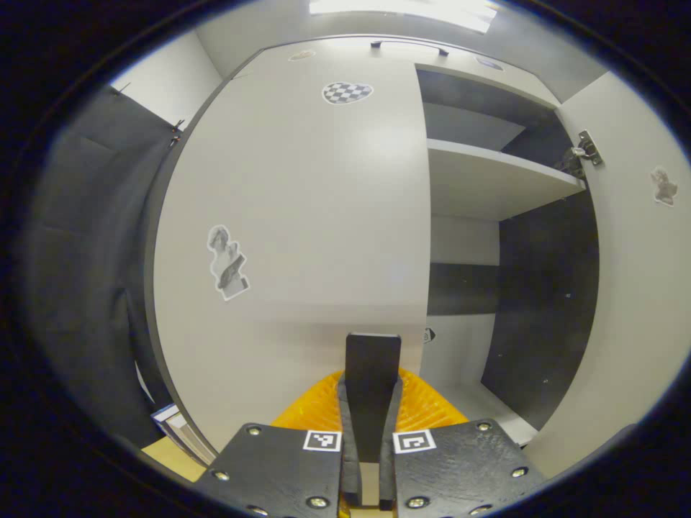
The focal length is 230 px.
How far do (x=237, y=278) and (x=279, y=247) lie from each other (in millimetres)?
45

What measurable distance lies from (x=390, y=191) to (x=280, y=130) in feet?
0.399

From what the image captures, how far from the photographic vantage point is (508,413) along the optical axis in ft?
0.851

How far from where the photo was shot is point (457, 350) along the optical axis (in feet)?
1.374

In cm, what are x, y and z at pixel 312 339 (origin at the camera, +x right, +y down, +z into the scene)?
(-2.5, 6.7, 16.0)

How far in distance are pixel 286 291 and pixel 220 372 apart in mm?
116

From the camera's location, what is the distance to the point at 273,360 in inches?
6.34

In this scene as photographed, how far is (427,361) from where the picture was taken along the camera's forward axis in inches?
16.80

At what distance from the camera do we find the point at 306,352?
0.159 m

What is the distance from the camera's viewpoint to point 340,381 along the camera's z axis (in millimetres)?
126

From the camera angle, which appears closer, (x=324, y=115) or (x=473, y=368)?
(x=324, y=115)

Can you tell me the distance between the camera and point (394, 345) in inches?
4.78

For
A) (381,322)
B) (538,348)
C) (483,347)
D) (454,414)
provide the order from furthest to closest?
(483,347) → (538,348) → (381,322) → (454,414)

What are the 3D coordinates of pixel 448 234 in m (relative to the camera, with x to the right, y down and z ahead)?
(0.208, -0.057, 0.434)

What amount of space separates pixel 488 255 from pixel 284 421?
18.94 inches

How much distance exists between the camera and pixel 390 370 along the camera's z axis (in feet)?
0.397

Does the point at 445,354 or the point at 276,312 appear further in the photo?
the point at 445,354

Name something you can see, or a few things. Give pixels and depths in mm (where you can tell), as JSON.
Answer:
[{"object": "checkered sticker", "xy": [346, 92], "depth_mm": 175}, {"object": "small sticker", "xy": [664, 185]}, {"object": "statue-figure sticker", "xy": [227, 262], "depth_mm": 169}, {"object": "dark bar handle", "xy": [409, 45]}, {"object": "pale shelf", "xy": [491, 180], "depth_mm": 239}]
